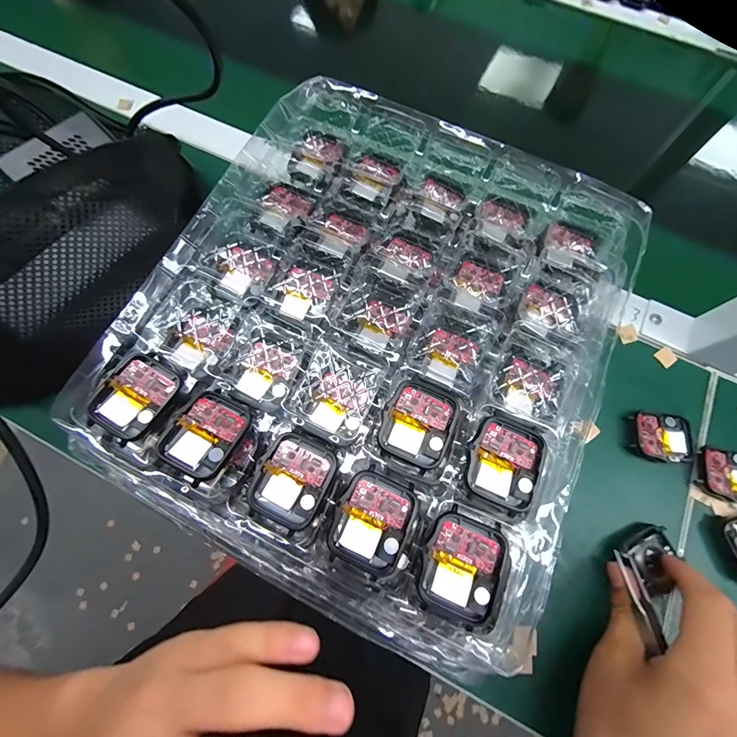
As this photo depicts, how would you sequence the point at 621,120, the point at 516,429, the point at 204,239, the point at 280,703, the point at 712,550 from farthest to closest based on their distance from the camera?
the point at 621,120, the point at 712,550, the point at 204,239, the point at 516,429, the point at 280,703

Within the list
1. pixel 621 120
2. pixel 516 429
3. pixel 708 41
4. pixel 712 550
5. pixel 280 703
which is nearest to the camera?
pixel 280 703

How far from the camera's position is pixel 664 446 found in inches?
10.53

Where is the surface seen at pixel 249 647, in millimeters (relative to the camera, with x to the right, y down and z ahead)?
(-53, 126, 158)

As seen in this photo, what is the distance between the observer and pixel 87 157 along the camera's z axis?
0.235 meters

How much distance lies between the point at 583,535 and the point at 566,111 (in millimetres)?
2221

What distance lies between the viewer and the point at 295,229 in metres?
0.231

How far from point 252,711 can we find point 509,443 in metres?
0.162

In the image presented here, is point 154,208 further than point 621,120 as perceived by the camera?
No

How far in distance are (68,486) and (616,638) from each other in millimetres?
1165

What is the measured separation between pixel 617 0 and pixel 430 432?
0.656m

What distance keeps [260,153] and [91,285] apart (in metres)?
0.154

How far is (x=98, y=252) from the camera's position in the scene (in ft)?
0.817

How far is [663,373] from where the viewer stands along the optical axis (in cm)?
29.6

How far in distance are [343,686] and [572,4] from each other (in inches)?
30.16

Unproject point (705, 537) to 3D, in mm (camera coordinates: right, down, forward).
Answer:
(251, 126, 257)

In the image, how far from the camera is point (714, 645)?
0.589ft

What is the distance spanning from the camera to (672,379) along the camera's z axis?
0.294m

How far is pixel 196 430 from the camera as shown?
191 millimetres

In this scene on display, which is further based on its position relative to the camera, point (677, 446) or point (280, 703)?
point (677, 446)

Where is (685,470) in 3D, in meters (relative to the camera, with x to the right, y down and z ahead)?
(0.245, 0.079, 0.268)

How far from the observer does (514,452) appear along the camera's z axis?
0.187 metres

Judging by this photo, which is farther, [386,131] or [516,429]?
[386,131]
